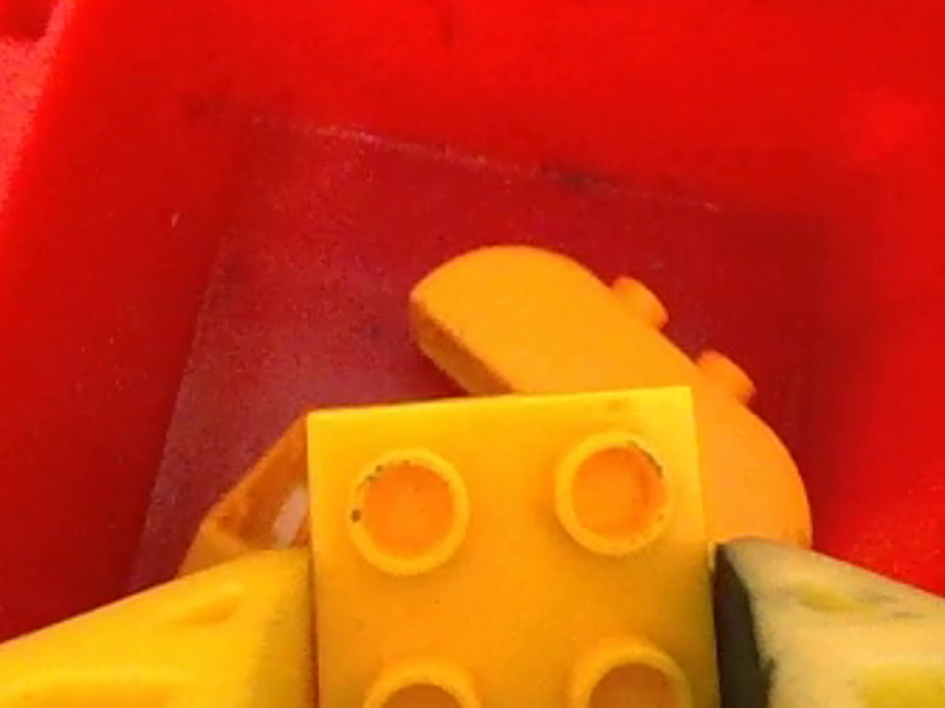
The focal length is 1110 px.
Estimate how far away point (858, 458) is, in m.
0.15
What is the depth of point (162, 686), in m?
0.07
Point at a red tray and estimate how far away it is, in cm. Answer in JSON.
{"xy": [322, 40], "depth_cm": 15.7}
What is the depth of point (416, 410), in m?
0.09
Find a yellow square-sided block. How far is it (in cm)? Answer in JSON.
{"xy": [511, 554], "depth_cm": 8.5}
